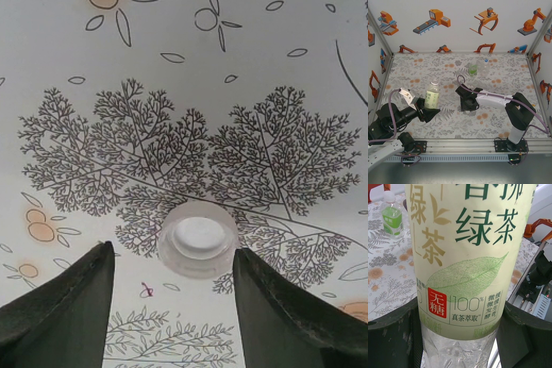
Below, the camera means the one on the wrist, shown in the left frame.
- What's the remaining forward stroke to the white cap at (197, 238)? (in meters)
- 0.010 m
